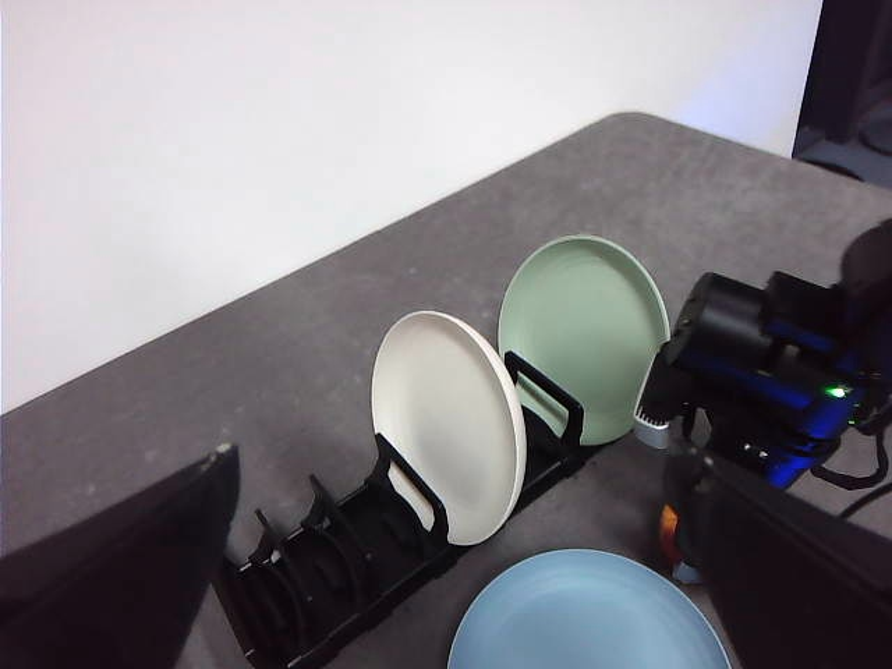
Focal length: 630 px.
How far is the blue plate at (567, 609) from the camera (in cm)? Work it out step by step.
Physical size ≈ 17.1 cm
Edges: (470, 609), (696, 609)
Size in pixels = 696 - 470 = 226 px
Distance = focal length × physical size / size in pixels = 630 × 17.1 / 226 = 47.7 cm
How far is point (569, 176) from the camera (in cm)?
103.9
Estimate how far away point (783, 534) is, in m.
0.095
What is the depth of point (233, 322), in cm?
85.8
